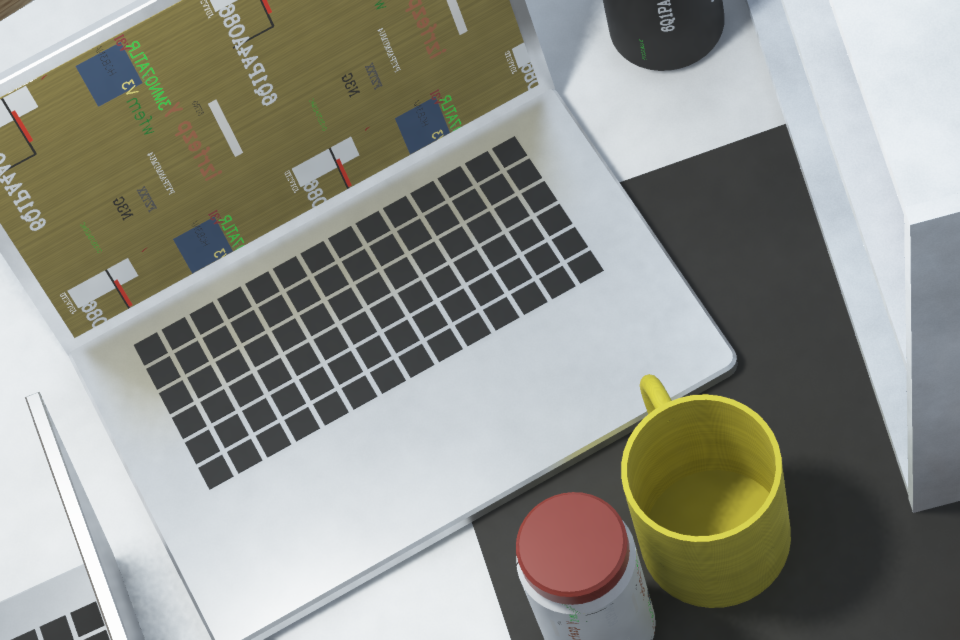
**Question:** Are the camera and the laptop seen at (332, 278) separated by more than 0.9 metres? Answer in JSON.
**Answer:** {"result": true}

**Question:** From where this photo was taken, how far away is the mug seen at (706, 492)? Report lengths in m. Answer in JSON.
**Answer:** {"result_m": 1.33}

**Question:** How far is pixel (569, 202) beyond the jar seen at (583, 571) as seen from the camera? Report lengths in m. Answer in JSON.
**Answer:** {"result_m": 0.23}

